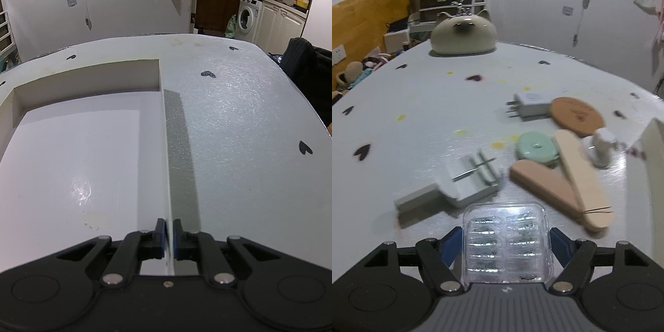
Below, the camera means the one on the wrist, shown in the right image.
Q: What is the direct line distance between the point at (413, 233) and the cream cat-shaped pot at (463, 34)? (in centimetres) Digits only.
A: 44.1
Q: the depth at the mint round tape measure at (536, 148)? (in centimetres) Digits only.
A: 21.7
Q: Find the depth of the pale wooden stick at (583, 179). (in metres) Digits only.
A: 0.193
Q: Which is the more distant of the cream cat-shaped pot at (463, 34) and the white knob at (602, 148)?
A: cream cat-shaped pot
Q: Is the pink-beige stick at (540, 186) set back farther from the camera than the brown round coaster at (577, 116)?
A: No.
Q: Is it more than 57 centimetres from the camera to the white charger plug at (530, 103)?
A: No.
